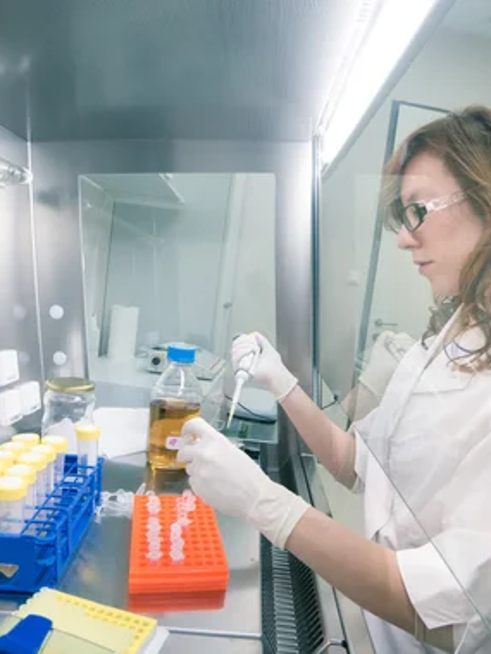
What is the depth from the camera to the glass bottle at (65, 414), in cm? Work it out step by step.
Edge pixels: (70, 376), (70, 451)
Physical span parallel to the image plane ≈ 21.3 cm
Span in the image = 451 − 376 = 75 px
Focal length ≈ 450 px
Depth = focal length × physical span / span in the image = 450 × 21.3 / 75 = 127.8 cm
